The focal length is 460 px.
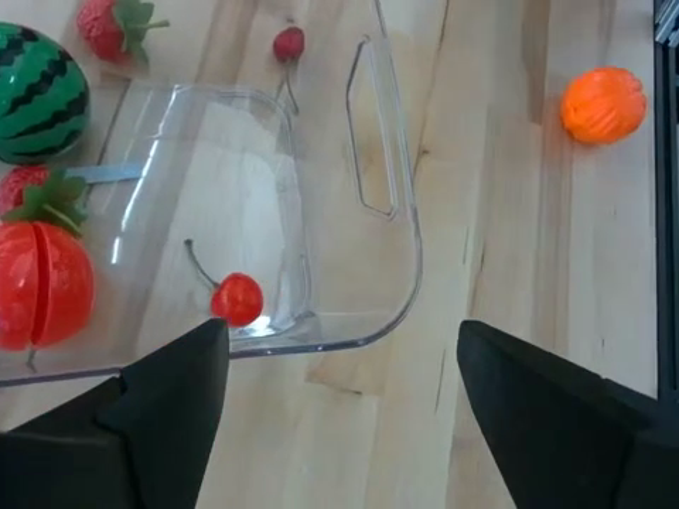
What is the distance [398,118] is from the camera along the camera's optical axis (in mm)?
298

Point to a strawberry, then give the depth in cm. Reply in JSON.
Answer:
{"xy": [21, 187], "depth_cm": 19.0}

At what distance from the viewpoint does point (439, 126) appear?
30.6 cm

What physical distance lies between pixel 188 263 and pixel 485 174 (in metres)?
0.197

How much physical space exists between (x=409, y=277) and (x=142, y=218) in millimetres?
154

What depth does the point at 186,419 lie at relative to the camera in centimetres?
7.5

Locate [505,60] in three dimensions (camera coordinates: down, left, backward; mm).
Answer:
(-139, -118, -337)

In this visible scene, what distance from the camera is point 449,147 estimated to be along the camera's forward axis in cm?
30.4

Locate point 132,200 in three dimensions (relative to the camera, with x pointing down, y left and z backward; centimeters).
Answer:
(-2.9, 11.0, -23.5)

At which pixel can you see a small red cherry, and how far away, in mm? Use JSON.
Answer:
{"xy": [236, 299], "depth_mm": 220}

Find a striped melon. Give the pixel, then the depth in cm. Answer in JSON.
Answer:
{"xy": [4, 86], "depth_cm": 17.3}

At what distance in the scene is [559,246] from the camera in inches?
12.28

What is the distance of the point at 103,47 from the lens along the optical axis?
0.236 m

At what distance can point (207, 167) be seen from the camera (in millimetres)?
252

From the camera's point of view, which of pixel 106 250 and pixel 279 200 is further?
pixel 279 200

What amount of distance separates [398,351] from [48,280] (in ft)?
0.584

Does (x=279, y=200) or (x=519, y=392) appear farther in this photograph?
(x=279, y=200)

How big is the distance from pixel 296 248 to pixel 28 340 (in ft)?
0.447

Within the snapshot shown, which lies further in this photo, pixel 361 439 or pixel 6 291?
pixel 361 439

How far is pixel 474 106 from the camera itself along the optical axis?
1.046 feet
